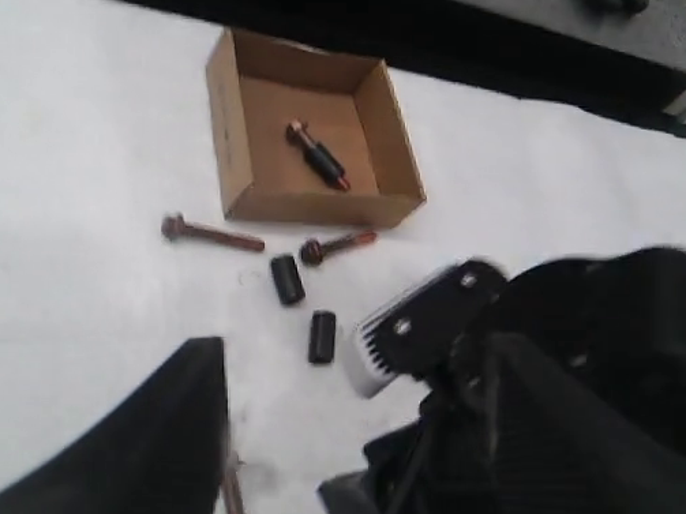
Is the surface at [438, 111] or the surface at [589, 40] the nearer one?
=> surface at [438, 111]
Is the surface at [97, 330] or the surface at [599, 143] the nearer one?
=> surface at [97, 330]
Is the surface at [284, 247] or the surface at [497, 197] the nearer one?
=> surface at [284, 247]
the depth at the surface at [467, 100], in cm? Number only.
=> 69.8
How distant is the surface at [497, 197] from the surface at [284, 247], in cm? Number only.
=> 24.6
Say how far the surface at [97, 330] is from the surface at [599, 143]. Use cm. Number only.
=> 60.3
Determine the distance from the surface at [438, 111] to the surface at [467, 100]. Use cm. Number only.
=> 5.0
